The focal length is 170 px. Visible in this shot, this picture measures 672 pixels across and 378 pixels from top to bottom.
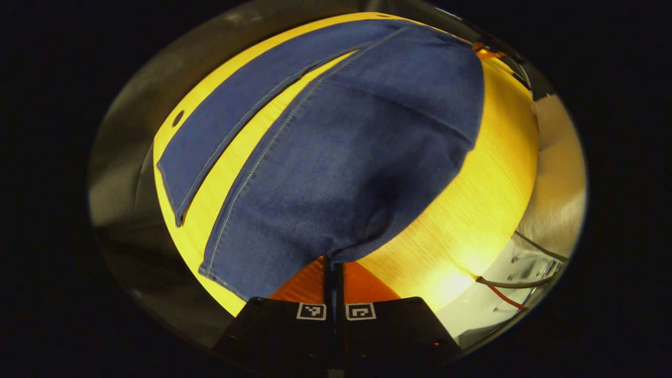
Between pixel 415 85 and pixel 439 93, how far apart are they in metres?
0.028

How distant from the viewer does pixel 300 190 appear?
13.8 centimetres

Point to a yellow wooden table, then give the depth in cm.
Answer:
(473, 209), 11.3 cm

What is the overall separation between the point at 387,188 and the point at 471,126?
11.9 cm

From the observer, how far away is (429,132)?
0.123 meters

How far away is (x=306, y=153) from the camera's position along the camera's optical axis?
0.142m

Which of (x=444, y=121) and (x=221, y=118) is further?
(x=221, y=118)

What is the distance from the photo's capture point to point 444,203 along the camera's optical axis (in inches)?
4.67

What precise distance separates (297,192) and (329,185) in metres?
0.028

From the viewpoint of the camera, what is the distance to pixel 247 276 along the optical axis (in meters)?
0.136

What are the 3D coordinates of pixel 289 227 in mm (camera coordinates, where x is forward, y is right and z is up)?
(135, -40, -33)

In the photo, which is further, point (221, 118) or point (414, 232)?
point (221, 118)

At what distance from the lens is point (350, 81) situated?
0.144m

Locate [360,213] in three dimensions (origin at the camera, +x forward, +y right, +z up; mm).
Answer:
(129, 19, -19)

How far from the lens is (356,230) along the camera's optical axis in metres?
0.128

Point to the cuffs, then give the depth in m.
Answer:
(220,272), 0.143 m

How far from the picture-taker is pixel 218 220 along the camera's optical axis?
0.156 meters

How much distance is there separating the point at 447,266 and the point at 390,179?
0.106 metres
